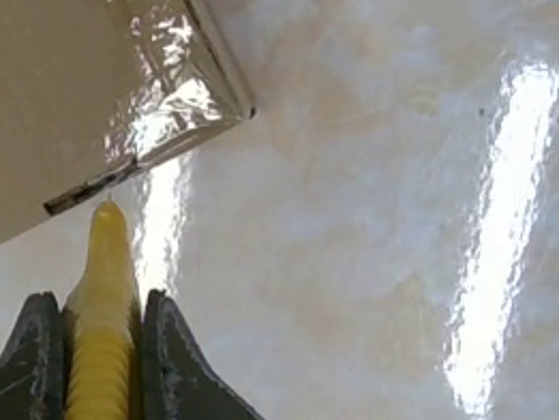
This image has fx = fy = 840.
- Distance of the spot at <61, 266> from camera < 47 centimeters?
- yes
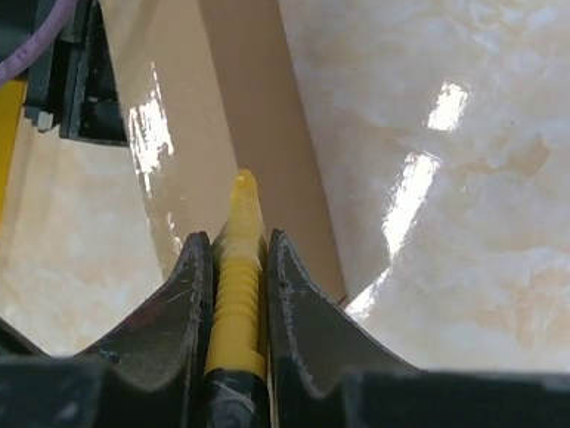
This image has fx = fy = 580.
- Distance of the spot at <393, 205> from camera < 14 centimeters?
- no
